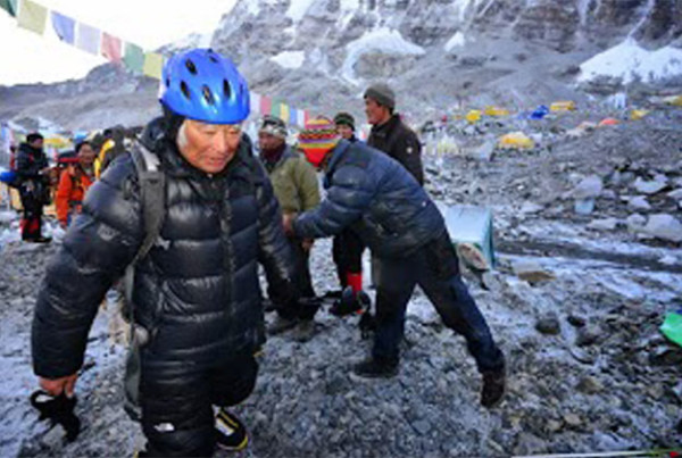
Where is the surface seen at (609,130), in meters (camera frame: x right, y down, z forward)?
(10.20, -3.75, 15.08)

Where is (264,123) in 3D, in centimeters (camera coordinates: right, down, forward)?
(-71, -98, 370)

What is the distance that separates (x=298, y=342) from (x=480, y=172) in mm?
13744

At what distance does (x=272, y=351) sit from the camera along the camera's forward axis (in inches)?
147

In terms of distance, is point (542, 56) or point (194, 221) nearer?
point (194, 221)

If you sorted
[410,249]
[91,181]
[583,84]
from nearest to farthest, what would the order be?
[410,249] < [91,181] < [583,84]

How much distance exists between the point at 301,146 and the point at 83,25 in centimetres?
967

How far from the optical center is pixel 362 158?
2680 millimetres

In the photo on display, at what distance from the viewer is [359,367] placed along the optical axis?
3.34m

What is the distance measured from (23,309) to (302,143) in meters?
4.54

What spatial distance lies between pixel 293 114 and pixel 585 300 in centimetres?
1327

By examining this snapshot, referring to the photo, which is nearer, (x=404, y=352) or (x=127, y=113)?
(x=404, y=352)

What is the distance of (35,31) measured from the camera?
8516mm

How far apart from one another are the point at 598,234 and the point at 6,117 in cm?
10329

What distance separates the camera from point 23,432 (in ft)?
9.43

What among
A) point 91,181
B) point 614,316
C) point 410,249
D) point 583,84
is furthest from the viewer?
point 583,84

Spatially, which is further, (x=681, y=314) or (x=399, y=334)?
(x=681, y=314)

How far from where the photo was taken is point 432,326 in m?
4.15

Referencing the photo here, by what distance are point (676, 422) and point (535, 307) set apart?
1.91m

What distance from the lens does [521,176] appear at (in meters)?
13.6

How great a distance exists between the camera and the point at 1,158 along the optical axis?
77.7 ft

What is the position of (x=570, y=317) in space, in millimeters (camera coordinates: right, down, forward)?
(2586, 1001, 4488)

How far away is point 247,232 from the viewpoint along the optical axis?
1.93 metres
